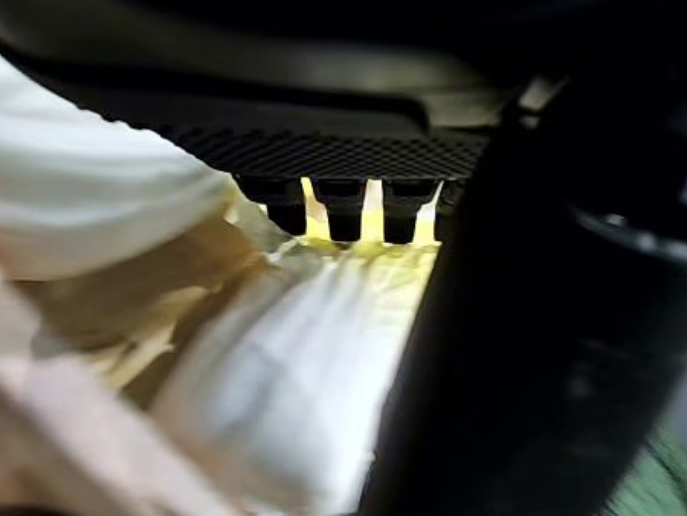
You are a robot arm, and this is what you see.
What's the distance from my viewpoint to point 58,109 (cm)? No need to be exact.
16 centimeters
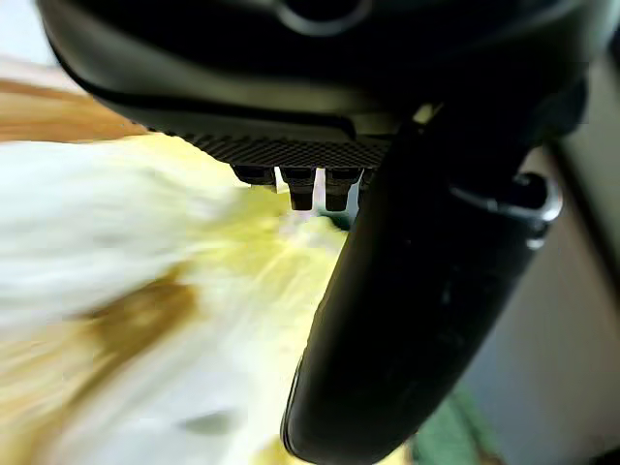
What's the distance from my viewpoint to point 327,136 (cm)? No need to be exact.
6 centimeters
